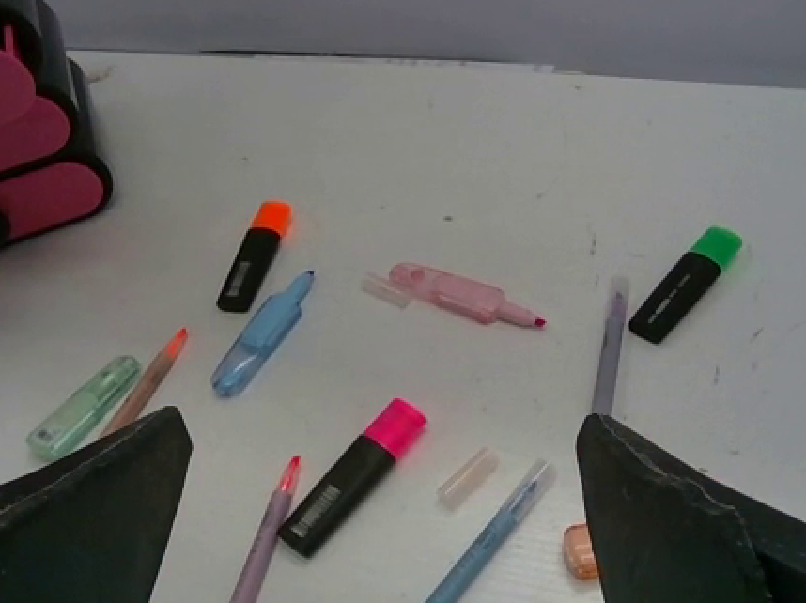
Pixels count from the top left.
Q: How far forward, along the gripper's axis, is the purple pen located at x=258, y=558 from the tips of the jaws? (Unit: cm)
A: 8.0 cm
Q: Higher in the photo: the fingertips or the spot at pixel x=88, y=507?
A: the fingertips
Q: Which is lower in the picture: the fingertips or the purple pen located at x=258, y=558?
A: the purple pen located at x=258, y=558
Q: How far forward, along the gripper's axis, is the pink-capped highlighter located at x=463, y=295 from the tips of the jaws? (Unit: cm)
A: 26.2 cm
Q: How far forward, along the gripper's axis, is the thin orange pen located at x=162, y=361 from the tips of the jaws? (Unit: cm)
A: 22.6 cm
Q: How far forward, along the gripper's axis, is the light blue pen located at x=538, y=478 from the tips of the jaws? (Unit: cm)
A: 12.3 cm
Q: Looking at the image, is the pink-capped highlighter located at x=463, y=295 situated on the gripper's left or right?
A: right
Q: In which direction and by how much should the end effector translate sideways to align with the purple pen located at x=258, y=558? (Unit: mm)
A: left: 77 mm
